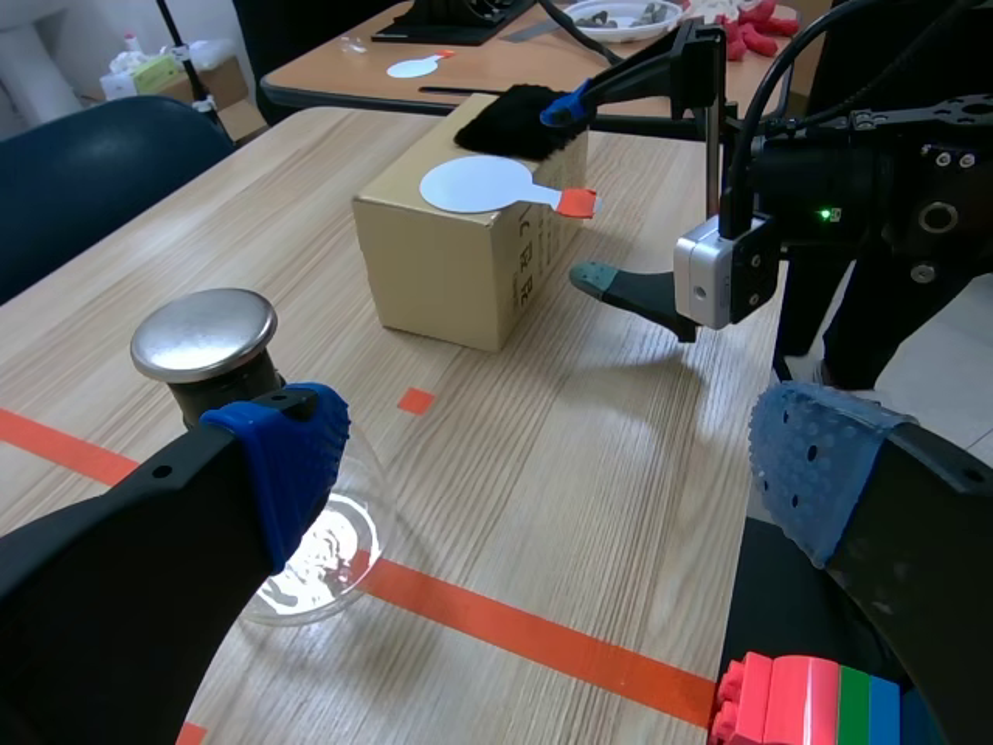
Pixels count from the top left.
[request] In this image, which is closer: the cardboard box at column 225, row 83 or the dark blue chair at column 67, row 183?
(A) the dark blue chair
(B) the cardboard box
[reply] A
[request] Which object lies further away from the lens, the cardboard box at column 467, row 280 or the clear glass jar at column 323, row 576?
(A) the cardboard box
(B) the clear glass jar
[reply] A
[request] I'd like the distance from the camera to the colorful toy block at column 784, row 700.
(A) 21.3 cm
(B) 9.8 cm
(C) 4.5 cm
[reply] A
